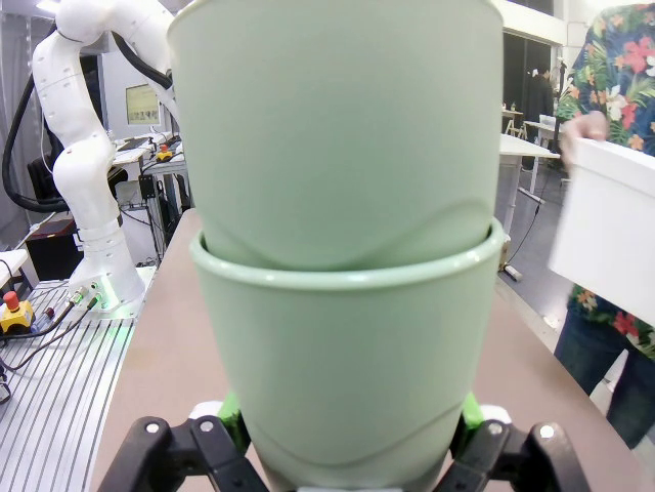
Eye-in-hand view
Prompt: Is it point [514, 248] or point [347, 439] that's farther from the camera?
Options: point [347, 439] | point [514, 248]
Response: point [514, 248]

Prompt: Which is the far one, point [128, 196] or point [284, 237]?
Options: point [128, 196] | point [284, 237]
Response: point [128, 196]

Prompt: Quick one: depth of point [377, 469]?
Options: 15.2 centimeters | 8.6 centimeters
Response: 8.6 centimeters

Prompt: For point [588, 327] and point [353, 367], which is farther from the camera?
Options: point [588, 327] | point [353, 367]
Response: point [588, 327]

